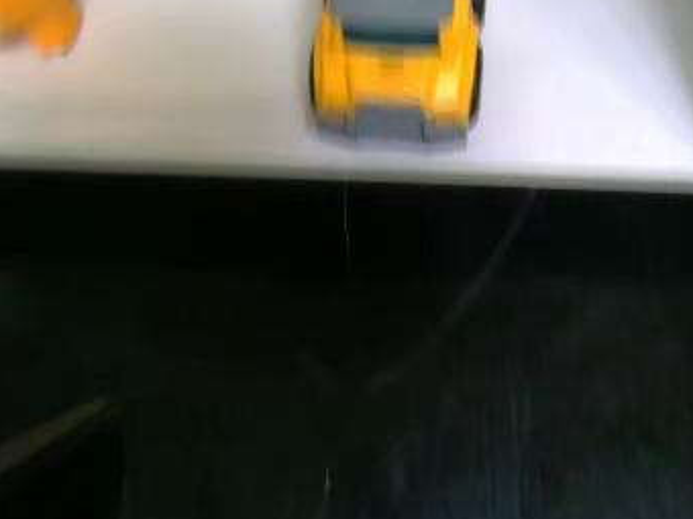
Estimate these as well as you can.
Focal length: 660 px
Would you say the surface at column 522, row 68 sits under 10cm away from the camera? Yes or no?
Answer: no
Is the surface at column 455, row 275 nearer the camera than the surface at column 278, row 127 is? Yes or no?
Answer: no
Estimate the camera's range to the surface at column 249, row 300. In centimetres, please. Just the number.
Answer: 34.6
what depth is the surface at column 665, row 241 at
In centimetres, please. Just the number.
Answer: 33.2
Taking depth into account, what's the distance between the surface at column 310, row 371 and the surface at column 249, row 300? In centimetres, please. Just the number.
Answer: 4.9
